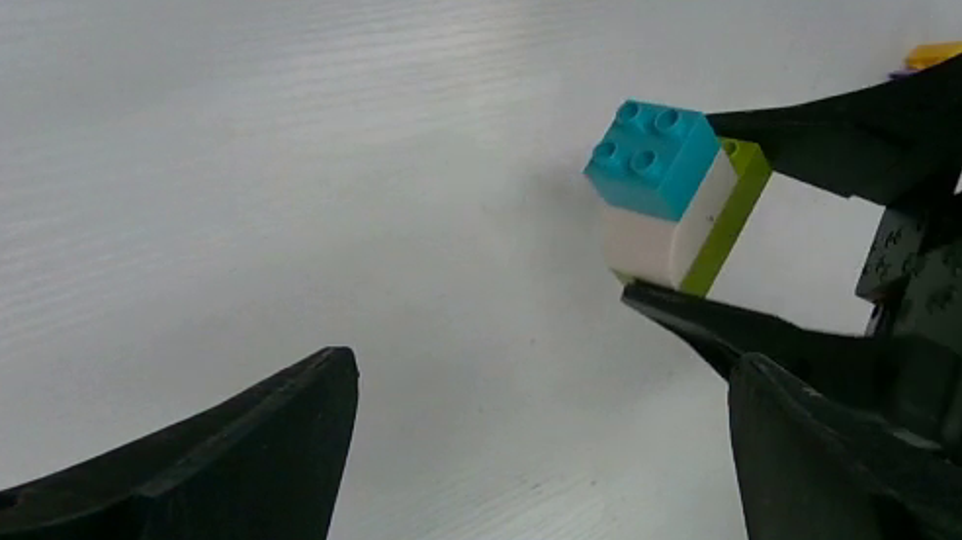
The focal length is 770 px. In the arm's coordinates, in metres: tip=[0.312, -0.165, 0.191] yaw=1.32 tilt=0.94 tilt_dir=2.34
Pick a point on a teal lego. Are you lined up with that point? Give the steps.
Teal lego: at (648, 165)
Going straight down, the gripper lands at: (285, 276)
Error right in the picture ≈ 0.087 m
Error up in the picture ≈ 0.041 m
Picture right, in the arm's axes = (cos(yaw), sin(yaw)) = (cos(1.32), sin(1.32)) = (0.248, 0.969)
Picture up, in the arm's axes = (-sin(yaw), cos(yaw)) = (-0.969, 0.248)
Move = error right × picture right + error up × picture up = 0.087 × (0.248, 0.969) + 0.041 × (-0.969, 0.248) = (-0.018, 0.094) m
New position = tip + move = (0.312, -0.165) + (-0.018, 0.094) = (0.294, -0.071) m
Length of the move = √((-0.018)² + 0.094²) = 0.096 m
Lined up (within 0.02 m)? 0.096 ≥ 0.02, so no
